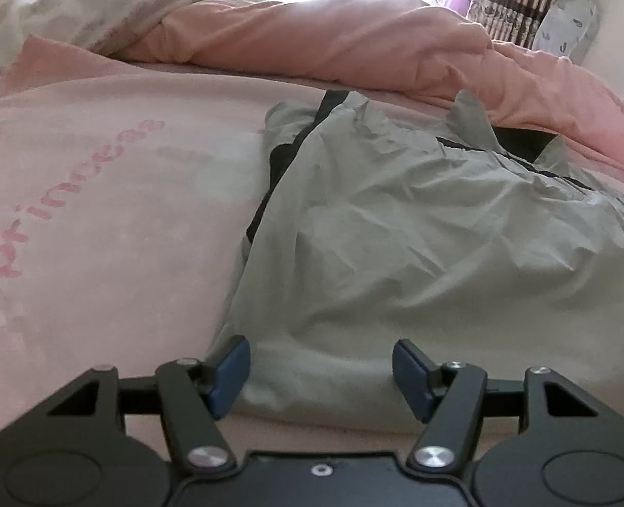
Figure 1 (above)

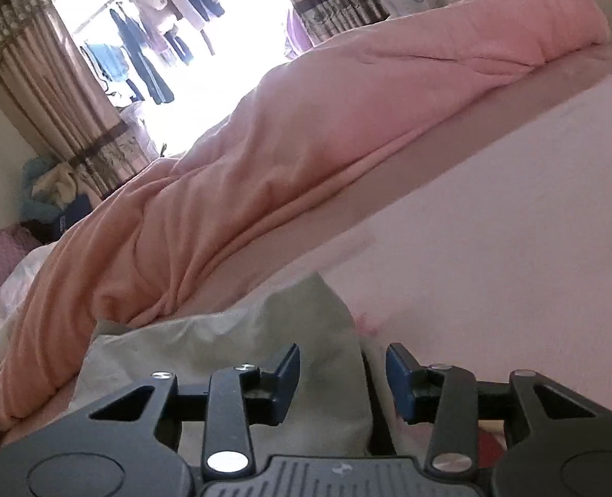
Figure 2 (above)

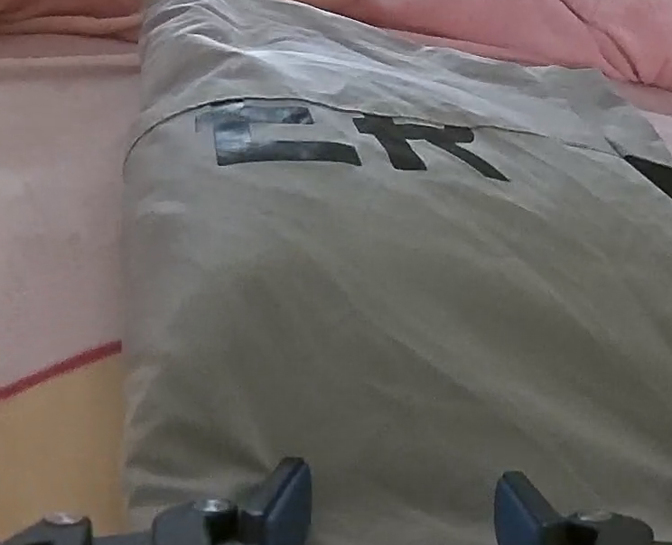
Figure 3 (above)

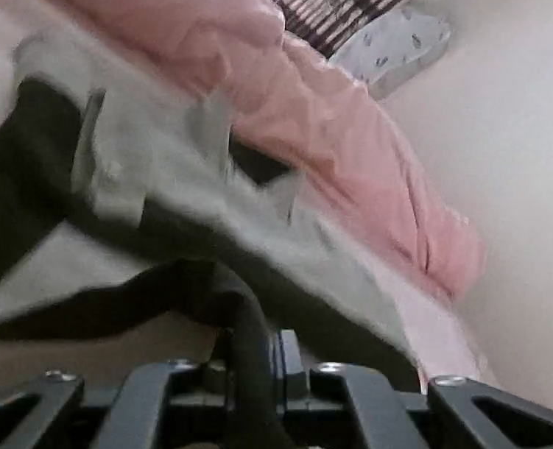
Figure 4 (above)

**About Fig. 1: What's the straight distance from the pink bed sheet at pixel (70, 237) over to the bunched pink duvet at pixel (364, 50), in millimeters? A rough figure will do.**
514 millimeters

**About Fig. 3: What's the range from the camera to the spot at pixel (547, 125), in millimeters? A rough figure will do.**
316 millimeters

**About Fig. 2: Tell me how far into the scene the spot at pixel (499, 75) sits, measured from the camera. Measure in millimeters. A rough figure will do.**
402 millimeters

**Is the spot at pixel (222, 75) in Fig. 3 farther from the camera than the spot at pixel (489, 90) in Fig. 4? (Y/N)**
N

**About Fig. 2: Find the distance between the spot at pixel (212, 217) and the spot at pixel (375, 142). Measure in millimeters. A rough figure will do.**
230 millimeters

